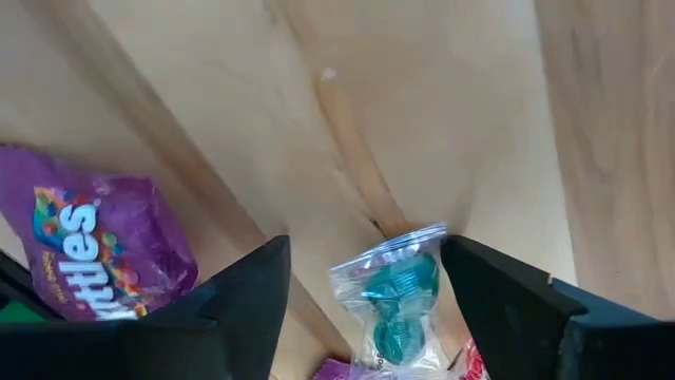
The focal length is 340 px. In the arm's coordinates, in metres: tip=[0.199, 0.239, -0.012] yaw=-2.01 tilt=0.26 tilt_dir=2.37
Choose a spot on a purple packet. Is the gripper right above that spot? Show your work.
Purple packet: pixel (92, 222)
Going straight down, the gripper lands at: (377, 248)
Error right in the picture ≈ -0.078 m
Error up in the picture ≈ 0.018 m
Picture right, in the arm's axes = (cos(yaw), sin(yaw)) = (cos(-2.01), sin(-2.01)) = (-0.425, -0.905)
Picture up, in the arm's axes = (-sin(yaw), cos(yaw)) = (0.905, -0.425)
Move = error right · picture right + error up · picture up = -0.078 · (-0.425, -0.905) + 0.018 · (0.905, -0.425) = (0.049, 0.063) m
Goal = tip + move = (0.199, 0.239) + (0.049, 0.063) = (0.248, 0.302) m
Length of the move = √(0.049² + 0.063²) = 0.080 m
Lined up (within 0.02 m)? 0.080 ≥ 0.02, so no
